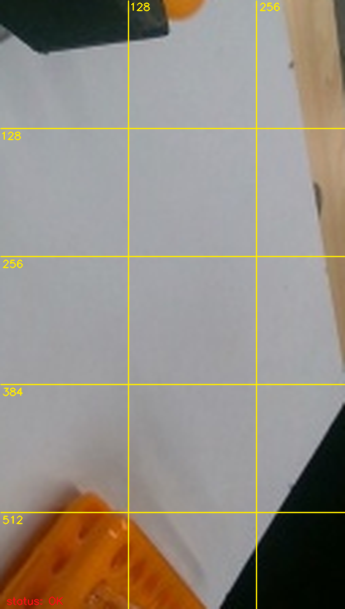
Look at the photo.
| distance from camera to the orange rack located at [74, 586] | 30 cm. |
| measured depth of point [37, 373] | 30 cm. |
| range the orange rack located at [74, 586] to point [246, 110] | 29 cm. |
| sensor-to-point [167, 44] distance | 31 cm. |
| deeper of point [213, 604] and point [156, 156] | Point [213, 604]. |
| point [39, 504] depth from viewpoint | 33 cm. |
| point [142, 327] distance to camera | 36 cm. |
